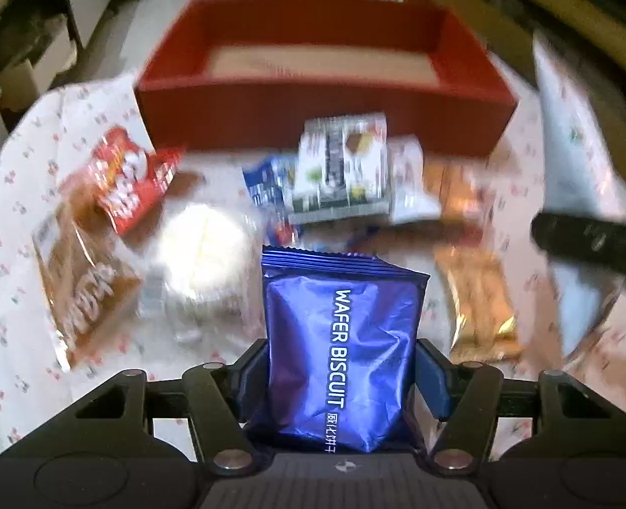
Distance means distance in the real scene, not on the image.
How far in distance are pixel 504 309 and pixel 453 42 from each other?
0.292 metres

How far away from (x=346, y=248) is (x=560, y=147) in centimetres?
14.1

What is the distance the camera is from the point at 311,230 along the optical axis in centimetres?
23.5

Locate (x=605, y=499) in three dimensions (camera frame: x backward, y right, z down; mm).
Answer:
(-36, 45, 39)

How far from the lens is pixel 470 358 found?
0.204 m

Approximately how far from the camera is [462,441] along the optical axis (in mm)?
62

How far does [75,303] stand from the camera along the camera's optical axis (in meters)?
0.188

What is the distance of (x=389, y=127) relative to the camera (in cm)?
26.3

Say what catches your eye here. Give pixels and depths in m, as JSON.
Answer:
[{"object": "blue wafer biscuit pack", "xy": [341, 351], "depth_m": 0.128}]

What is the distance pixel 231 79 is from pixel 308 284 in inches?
6.53

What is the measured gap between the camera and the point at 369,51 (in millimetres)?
378

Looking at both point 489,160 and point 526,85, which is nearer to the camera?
point 489,160

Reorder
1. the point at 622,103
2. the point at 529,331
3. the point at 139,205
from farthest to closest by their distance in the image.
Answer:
the point at 622,103 > the point at 139,205 > the point at 529,331

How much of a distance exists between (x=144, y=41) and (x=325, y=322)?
1218 millimetres

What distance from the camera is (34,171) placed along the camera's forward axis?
0.262 meters

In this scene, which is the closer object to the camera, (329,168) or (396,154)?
(329,168)

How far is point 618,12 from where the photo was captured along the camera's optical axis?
332mm

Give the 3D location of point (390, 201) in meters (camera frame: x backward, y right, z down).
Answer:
(-0.223, 0.047, -0.032)
